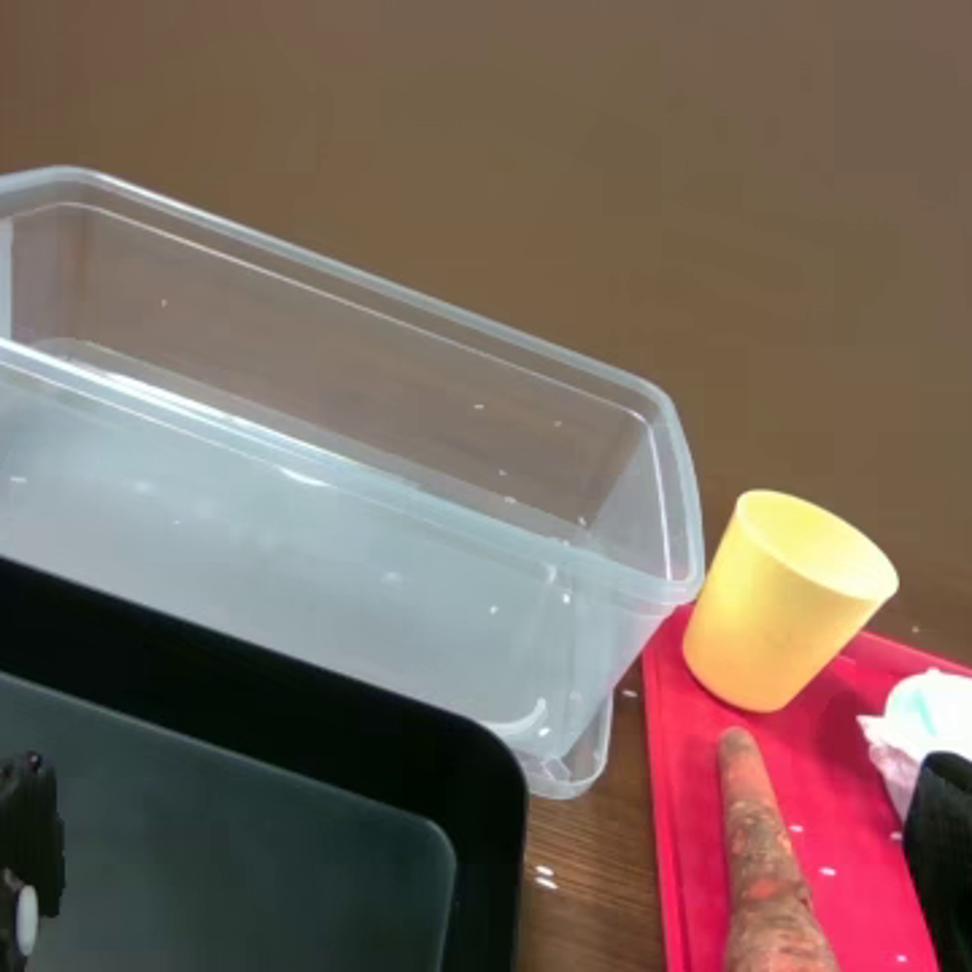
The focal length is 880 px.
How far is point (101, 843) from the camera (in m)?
0.25
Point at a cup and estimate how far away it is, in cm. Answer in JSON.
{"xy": [787, 595], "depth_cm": 36.9}
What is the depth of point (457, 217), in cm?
57.3
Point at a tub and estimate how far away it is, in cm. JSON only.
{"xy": [222, 460], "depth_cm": 28.5}
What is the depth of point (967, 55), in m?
0.49
